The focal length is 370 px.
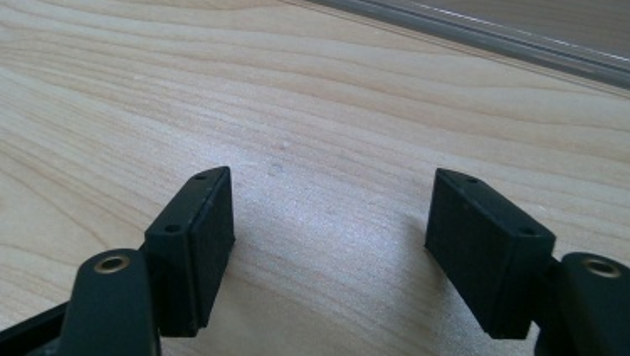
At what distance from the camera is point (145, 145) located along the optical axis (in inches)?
4.92

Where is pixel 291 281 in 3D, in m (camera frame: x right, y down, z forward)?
(-0.007, 0.030, 0.104)

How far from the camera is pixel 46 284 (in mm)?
101

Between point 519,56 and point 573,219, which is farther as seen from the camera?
point 519,56

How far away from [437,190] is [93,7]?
166 mm

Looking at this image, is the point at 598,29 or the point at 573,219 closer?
the point at 573,219

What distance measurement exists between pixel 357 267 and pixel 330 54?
3.44 inches

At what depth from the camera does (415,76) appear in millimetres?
145

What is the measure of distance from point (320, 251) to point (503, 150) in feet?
0.244

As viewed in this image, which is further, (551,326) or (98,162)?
(98,162)

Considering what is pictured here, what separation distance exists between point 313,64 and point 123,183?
8.3 centimetres

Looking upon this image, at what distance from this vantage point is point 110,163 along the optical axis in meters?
0.121

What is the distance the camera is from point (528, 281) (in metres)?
0.069

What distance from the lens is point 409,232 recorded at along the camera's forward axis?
0.113 metres

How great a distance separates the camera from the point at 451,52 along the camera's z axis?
15.2 centimetres

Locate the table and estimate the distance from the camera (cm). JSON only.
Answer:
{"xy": [199, 81], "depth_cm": 14.0}

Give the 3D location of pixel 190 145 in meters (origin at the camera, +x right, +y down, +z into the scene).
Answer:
(-0.043, -0.011, 0.126)

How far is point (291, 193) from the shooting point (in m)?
0.118
